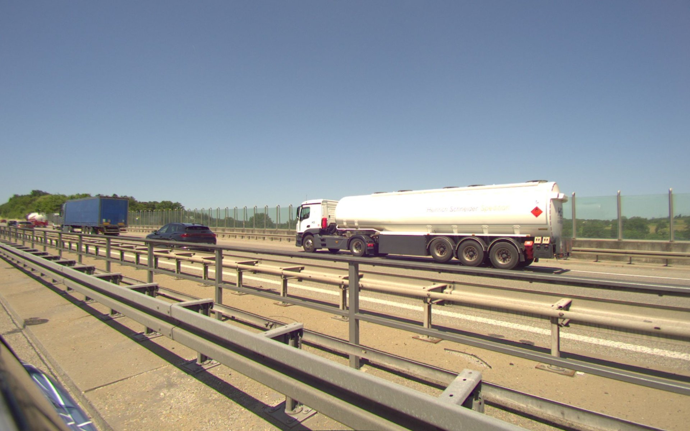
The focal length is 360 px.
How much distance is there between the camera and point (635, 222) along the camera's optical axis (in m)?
17.9

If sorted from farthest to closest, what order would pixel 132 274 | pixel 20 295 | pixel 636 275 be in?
pixel 636 275 → pixel 132 274 → pixel 20 295

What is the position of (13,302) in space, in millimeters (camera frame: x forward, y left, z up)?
(6128, 5576, -1474)

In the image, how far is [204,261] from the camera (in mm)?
7567

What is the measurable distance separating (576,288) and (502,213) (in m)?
4.88

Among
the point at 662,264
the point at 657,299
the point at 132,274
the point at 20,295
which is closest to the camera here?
the point at 20,295

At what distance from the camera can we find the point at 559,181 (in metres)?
13.2

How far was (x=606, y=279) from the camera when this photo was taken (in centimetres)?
1135

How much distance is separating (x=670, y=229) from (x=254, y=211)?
33.5 meters

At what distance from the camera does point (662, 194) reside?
1728cm

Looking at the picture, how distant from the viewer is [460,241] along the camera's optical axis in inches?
586

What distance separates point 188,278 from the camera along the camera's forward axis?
9.13m

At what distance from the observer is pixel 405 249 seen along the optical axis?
16984 mm

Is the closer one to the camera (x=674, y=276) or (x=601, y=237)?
(x=601, y=237)

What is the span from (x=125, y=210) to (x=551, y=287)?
35.5 meters

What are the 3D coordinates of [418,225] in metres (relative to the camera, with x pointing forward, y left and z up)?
(16.33, -3.61, -0.49)

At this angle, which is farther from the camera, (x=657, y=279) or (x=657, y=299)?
(x=657, y=279)

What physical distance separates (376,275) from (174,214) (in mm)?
48536

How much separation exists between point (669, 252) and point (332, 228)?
51.2 feet

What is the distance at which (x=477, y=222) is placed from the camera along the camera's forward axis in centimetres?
1452

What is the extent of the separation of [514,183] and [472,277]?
526 centimetres

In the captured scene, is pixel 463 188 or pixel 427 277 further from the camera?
pixel 463 188

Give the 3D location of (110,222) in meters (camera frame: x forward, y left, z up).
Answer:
(32.85, 21.00, -0.71)
